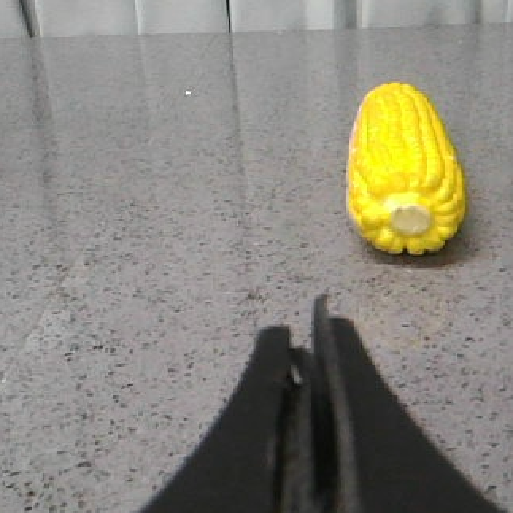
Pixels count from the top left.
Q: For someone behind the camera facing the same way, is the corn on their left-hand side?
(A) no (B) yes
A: A
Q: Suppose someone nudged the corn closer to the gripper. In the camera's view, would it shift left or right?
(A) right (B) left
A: B
